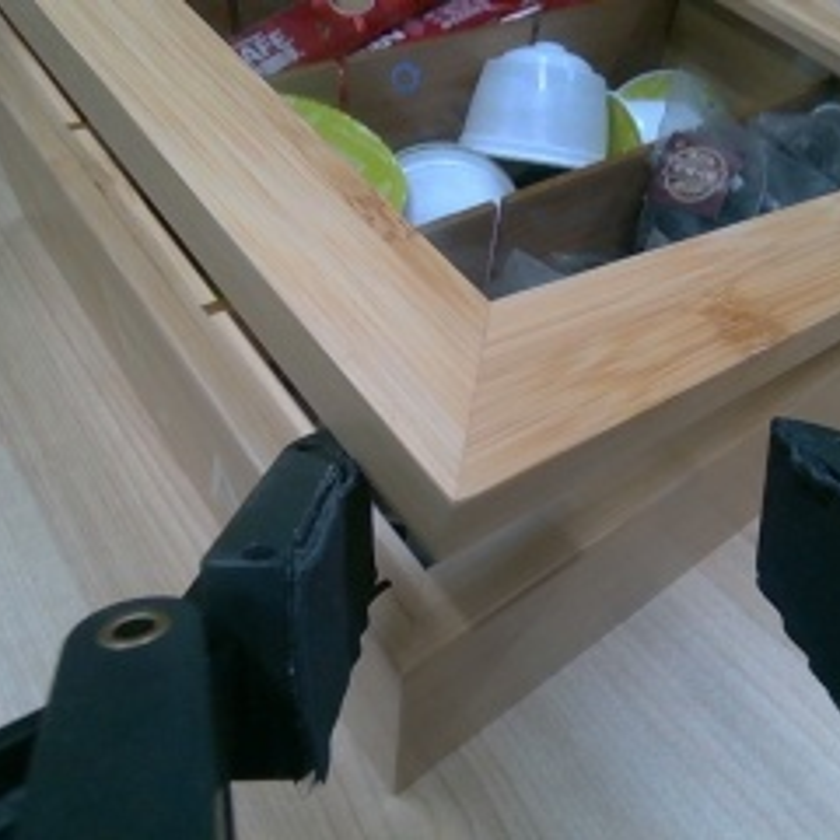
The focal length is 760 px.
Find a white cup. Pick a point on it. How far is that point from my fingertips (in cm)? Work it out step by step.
Where the fingertips would meet: at (563, 464), depth ≈ 11.2 cm
White cup: at (537, 110), depth ≈ 21.6 cm
Forward = object depth - fingertip depth = 21.6 - 11.2 = 10.4 cm
Right of the fingertips ≈ 0.1 cm
Down from the fingertips ≈ -9.5 cm
Total distance = √(forward² + right² + down²) = √(10.4² + 0.1² + (-9.5)²) = 14.1 cm
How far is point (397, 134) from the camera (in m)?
0.232
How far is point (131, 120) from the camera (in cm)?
11.8
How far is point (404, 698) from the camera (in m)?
0.111
